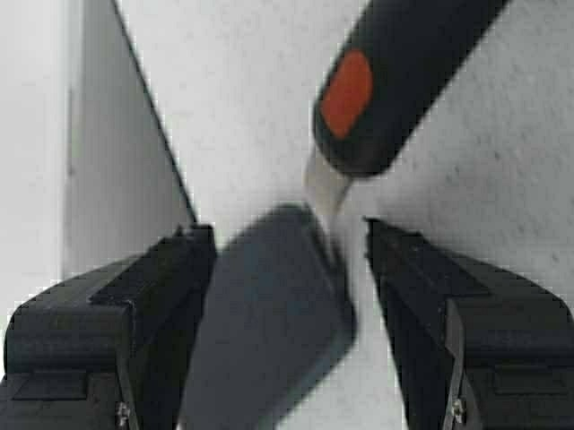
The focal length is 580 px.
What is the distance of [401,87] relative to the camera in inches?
4.51

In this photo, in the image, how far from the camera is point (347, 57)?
122mm

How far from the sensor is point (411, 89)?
0.375 ft

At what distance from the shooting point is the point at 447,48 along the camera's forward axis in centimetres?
10.8

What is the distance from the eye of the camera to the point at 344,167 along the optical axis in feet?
0.43

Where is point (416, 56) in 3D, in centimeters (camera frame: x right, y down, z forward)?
(2.0, -2.7, 11.0)

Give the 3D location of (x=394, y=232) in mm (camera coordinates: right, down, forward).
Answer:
(18, 7, 128)

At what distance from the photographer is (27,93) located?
20.21 inches

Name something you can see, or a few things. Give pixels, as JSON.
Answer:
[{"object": "dark spatula blade", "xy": [270, 332]}]

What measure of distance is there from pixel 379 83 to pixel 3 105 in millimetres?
517

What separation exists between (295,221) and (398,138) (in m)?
0.08

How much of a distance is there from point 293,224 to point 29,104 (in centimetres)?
42.6

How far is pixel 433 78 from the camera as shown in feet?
0.37

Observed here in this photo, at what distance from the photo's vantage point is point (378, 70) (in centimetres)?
11.5
